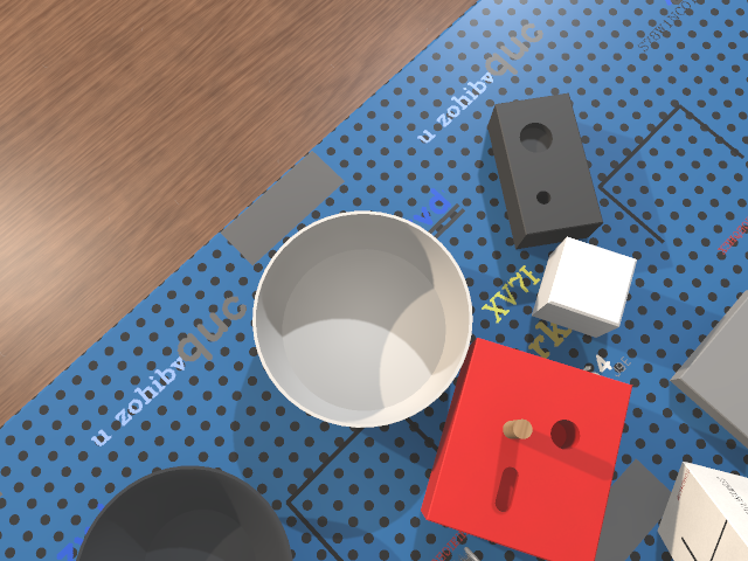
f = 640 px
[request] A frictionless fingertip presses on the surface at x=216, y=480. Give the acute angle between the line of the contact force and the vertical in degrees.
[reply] about 56 degrees
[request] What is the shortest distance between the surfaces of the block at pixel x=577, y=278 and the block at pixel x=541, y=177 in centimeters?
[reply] about 0.6 centimeters
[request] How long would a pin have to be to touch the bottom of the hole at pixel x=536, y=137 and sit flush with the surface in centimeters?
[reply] about 0.5 centimeters
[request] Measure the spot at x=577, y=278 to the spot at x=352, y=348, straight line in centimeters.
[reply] about 10.4 centimeters
